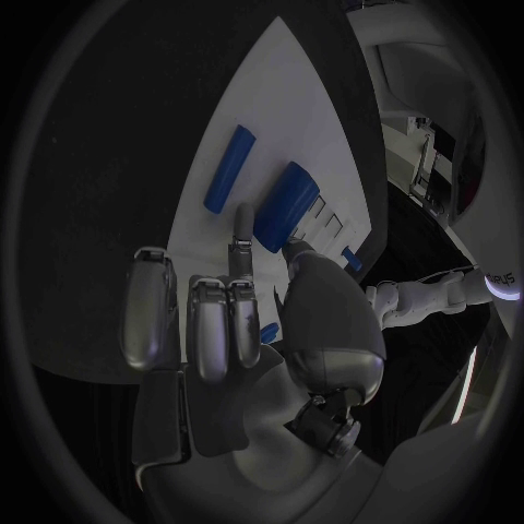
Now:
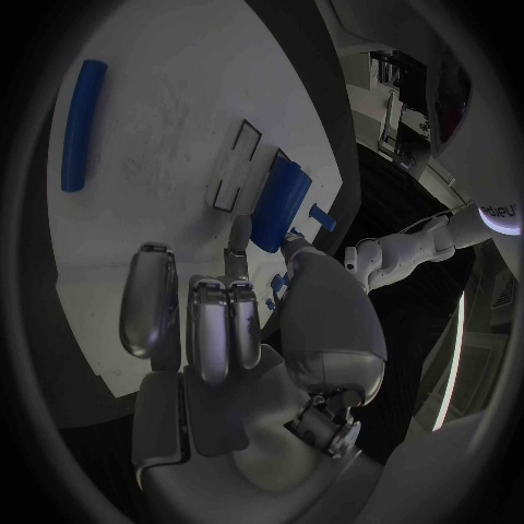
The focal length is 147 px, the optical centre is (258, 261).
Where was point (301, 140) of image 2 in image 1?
[345, 199]
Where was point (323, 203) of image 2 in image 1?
[353, 246]
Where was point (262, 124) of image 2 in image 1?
[323, 190]
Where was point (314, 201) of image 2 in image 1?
[347, 244]
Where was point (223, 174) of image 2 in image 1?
[297, 221]
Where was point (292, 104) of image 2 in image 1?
[344, 175]
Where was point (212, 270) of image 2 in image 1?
[269, 281]
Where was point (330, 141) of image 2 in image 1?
[366, 198]
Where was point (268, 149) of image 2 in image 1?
[325, 209]
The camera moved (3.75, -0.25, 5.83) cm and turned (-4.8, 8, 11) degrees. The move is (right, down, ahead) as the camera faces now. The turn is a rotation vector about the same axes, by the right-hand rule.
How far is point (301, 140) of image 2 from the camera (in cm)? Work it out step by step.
Same point in image 1: (345, 199)
Lens distortion: too large to triangulate
Depth by eye: about 14.0 cm
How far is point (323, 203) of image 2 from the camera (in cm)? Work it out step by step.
Same point in image 1: (353, 246)
Lens distortion: too large to triangulate
Depth by eye: about 25.5 cm
